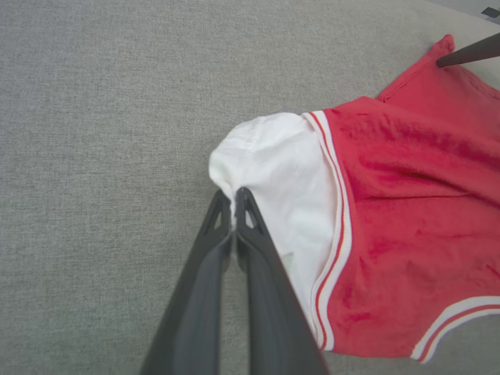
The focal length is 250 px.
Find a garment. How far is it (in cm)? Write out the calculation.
Position in the image: (430, 197)
Endpoints: (357, 99), (456, 326)
Size in pixels = √((456 - 357)² + (326 - 99)²) = 248 px
Actual size ≈ 20.3 cm
Depth = focal length × actual size / size in pixels = 250 × 20.3 / 248 = 20.5 cm
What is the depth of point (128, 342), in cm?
14.4
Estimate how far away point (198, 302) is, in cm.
6.1
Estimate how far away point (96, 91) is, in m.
0.18
